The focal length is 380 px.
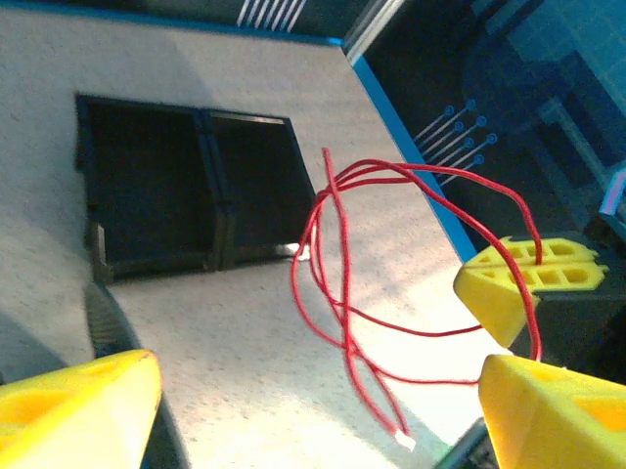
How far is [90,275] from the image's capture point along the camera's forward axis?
370 millimetres

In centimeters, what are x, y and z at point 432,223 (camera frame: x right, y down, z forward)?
(21.8, -2.0, 69.2)

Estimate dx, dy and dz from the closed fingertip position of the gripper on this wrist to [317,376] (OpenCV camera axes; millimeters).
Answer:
(4, 134, 355)

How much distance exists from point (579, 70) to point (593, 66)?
0.054 ft

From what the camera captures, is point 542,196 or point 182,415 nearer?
point 182,415

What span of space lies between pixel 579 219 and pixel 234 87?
0.580 m

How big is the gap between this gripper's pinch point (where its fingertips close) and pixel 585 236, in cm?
19.3

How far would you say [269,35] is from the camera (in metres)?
0.690

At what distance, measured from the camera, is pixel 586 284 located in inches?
6.68

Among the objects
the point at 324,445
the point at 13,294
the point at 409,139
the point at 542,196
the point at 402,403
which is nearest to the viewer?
the point at 13,294

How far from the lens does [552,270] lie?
181 millimetres

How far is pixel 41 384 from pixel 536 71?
72.2cm

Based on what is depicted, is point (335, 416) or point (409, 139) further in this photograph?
point (409, 139)

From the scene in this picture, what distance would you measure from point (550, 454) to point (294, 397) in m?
0.389

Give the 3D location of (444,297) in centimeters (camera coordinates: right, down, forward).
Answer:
(21.5, 10.4, 62.2)

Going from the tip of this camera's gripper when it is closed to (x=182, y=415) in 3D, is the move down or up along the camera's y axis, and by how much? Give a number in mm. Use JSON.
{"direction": "down", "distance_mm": 139}

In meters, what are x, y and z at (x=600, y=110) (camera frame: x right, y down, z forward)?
(0.418, -0.179, 0.548)

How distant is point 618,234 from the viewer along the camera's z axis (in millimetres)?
197

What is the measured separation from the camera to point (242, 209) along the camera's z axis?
1.605 ft

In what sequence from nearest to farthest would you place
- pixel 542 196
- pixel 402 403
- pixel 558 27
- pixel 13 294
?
1. pixel 13 294
2. pixel 402 403
3. pixel 558 27
4. pixel 542 196

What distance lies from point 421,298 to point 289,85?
1.362 ft

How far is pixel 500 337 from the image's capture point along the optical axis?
185 mm

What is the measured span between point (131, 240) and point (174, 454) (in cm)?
26.8

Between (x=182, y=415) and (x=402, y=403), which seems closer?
(x=182, y=415)

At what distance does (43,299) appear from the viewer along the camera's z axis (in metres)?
0.342

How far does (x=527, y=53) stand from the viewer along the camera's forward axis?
60.0 centimetres

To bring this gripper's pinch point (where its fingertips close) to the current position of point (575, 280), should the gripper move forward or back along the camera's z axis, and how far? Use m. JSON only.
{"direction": "forward", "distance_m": 0.086}
